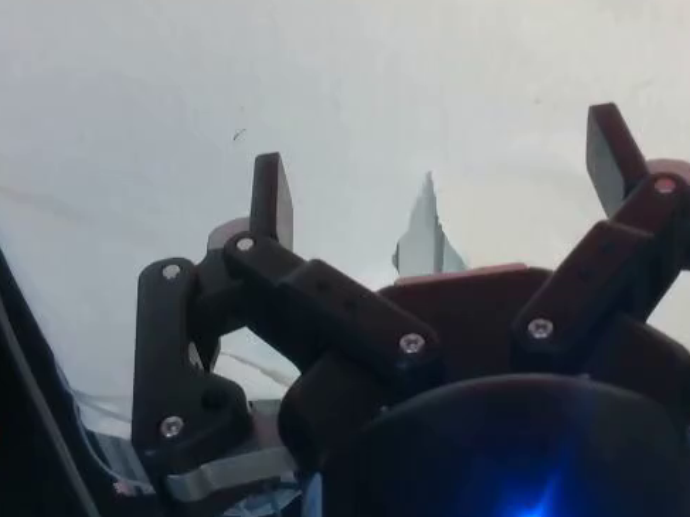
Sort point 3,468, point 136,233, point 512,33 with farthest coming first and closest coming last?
point 3,468, point 136,233, point 512,33

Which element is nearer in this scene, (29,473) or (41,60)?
(41,60)

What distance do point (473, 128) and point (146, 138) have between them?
25.0cm

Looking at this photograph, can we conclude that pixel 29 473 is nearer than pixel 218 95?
No

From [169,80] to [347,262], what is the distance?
0.234 metres

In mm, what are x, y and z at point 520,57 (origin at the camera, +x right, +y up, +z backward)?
(124, 142, -615)

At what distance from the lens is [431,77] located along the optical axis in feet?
2.051

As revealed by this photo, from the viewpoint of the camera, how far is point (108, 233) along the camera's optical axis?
2.395 feet

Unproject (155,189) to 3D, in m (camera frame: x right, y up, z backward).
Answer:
(-0.154, 0.056, -0.696)

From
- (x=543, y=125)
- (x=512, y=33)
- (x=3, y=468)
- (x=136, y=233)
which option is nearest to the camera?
(x=512, y=33)

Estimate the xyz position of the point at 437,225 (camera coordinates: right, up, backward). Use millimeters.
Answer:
(78, 28, -735)

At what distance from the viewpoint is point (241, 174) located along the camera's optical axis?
0.687 metres

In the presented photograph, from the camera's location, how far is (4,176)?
26.86 inches

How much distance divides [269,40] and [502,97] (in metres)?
0.175

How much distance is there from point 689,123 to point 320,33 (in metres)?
0.290

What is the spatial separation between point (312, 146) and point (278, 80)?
66 mm

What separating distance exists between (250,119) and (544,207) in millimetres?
257

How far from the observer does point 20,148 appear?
0.662 meters

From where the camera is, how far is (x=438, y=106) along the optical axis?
64.4cm

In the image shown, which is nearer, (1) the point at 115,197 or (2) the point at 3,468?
(1) the point at 115,197

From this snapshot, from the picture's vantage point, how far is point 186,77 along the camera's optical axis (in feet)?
2.033

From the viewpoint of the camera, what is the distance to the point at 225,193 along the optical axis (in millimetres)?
702

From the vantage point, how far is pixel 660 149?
26.80 inches
